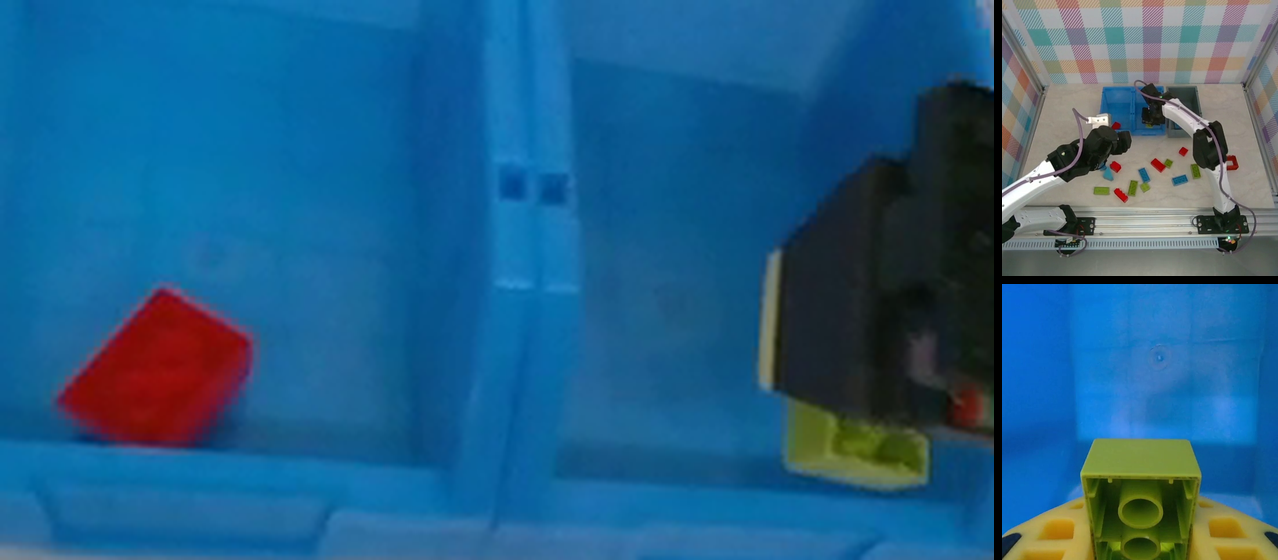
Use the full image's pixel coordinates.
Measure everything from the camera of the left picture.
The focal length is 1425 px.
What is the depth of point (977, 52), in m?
0.44
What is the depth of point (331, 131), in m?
0.48
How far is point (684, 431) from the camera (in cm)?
46.7
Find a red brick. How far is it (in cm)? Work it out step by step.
Location: (153, 363)
Edges: (110, 338), (218, 423)
Span in the image = √((218 - 110)² + (423 - 338)²) = 137 px
True span ≈ 3.7 cm
Distance from the camera = focal length · true span / span in the image = 1425 · 3.7 / 137 = 38.5 cm
